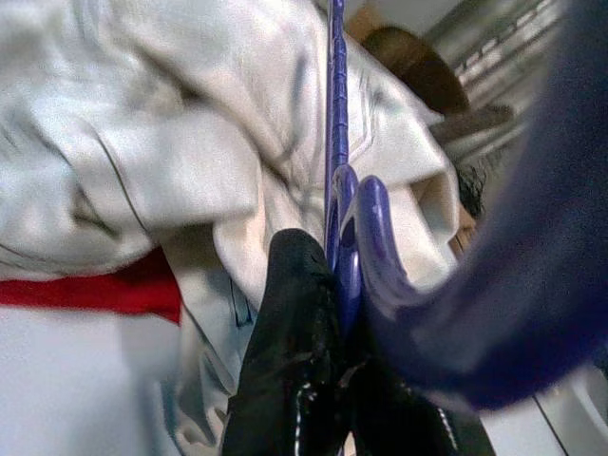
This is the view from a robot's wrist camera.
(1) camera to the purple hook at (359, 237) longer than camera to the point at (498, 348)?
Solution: Yes.
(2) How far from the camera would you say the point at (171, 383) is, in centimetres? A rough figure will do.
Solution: Approximately 17 cm.
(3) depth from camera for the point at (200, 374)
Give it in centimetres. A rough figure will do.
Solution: Approximately 18 cm.
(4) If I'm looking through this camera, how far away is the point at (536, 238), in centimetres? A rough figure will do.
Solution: Approximately 5 cm.
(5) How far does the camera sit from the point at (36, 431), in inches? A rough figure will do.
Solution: Approximately 5 in.
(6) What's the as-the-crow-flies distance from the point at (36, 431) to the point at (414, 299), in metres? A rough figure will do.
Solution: Approximately 0.15 m.
